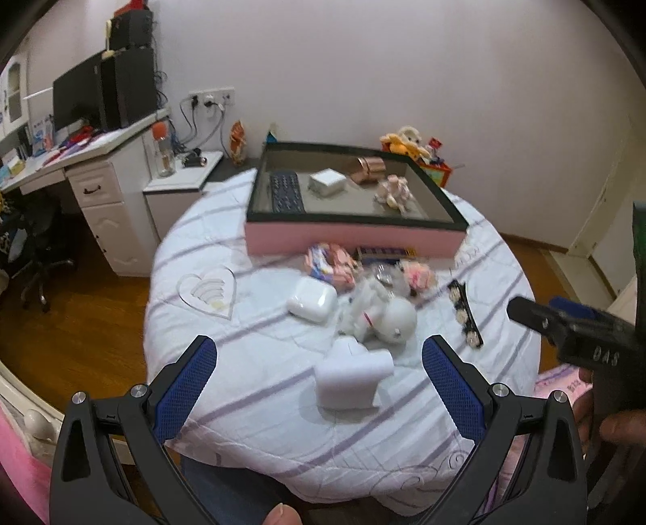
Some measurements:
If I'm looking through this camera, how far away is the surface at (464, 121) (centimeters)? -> Roughly 105.8 cm.
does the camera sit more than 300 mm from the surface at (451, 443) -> No
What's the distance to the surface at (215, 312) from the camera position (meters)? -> Maybe 0.224 m.
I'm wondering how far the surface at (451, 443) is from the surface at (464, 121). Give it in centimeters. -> Best guess: 151.4 cm.
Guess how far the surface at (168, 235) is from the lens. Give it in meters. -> Looks like 0.300 m.
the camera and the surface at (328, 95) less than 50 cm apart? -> No
